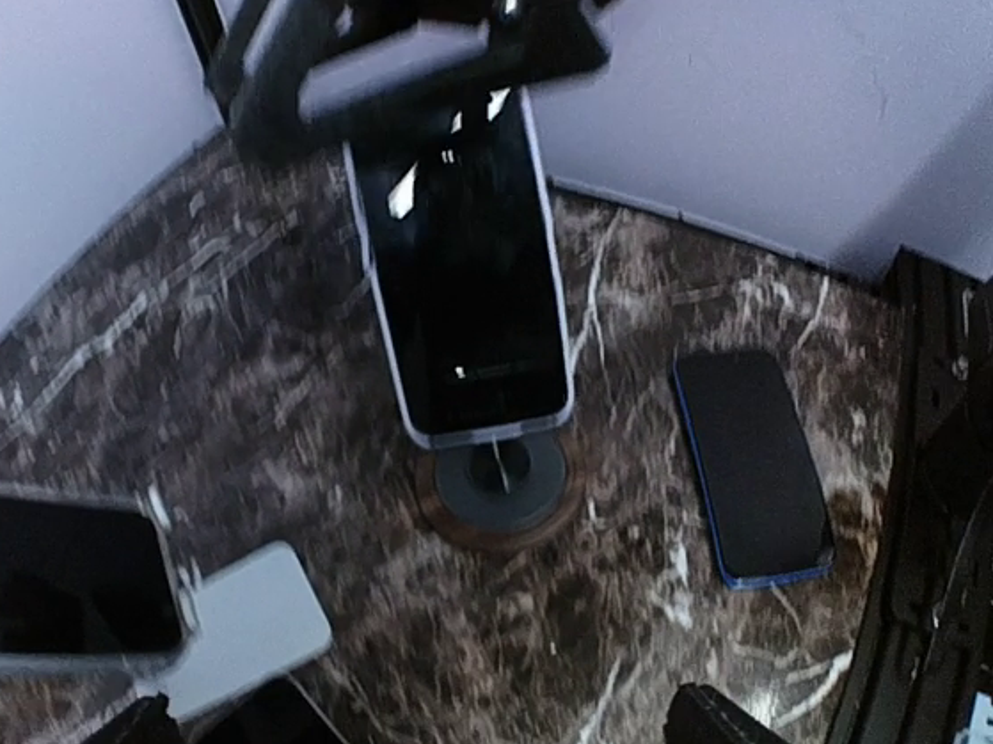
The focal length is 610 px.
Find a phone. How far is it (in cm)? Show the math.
Pixel: (453, 208)
Edges: (373, 291), (554, 255)
Apparent size = √((554 − 373)² + (291 − 255)²) = 185 px
Actual size ≈ 7.5 cm
Depth = focal length × actual size / apparent size = 610 × 7.5 / 185 = 24.7 cm
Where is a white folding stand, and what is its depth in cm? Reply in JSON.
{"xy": [263, 625], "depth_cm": 30.0}
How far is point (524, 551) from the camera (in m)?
0.31
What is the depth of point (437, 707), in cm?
27.0
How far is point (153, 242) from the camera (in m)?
0.53
